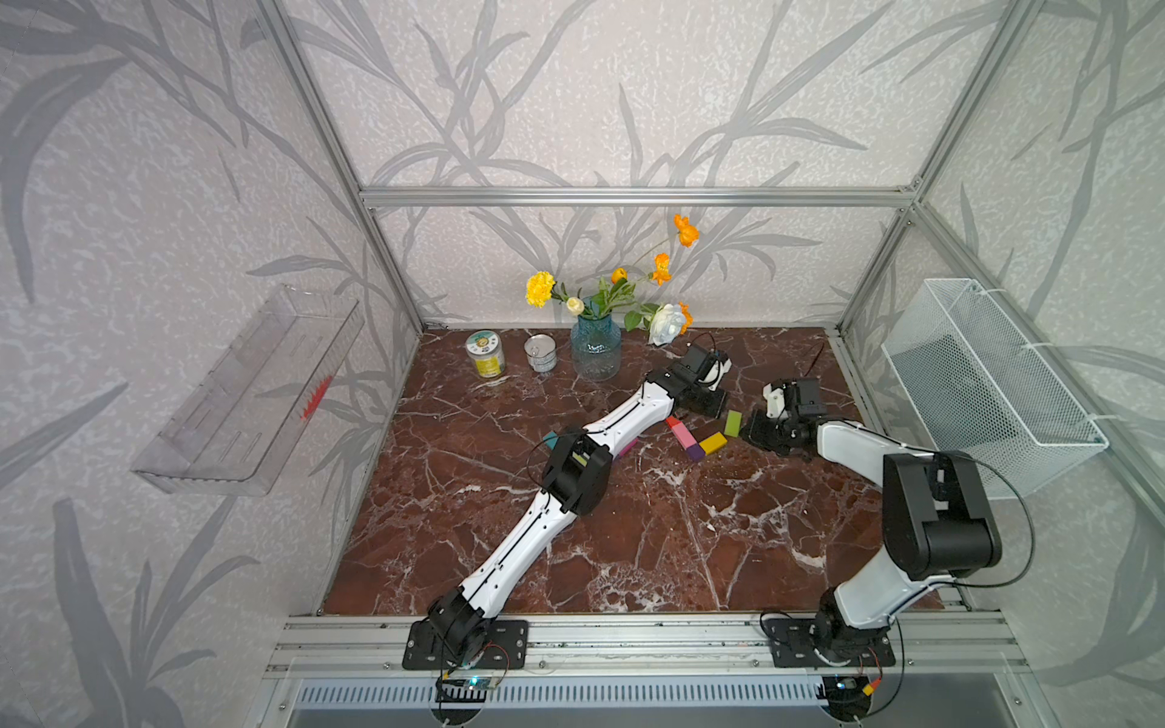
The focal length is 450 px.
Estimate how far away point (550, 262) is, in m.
1.119
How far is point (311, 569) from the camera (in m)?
0.837
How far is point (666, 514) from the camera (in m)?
0.901
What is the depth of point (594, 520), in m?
0.893
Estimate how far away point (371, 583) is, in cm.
81.7
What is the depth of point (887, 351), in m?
0.909
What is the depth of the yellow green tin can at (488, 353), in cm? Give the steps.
Real size ≈ 12.4 cm
Opposite edges: (477, 330), (498, 376)
Apparent size = √((498 - 477)² + (376 - 330)²) = 51 px
Depth = focal length × real size / apparent size = 450 × 12.4 / 51 = 109.4 cm
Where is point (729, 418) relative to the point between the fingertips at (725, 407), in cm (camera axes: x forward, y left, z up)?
-0.4, -0.7, -2.5
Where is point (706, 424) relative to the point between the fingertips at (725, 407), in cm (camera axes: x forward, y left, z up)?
0.0, 4.4, -4.1
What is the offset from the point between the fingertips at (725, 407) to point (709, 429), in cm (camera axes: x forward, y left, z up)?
-0.7, 3.8, -5.0
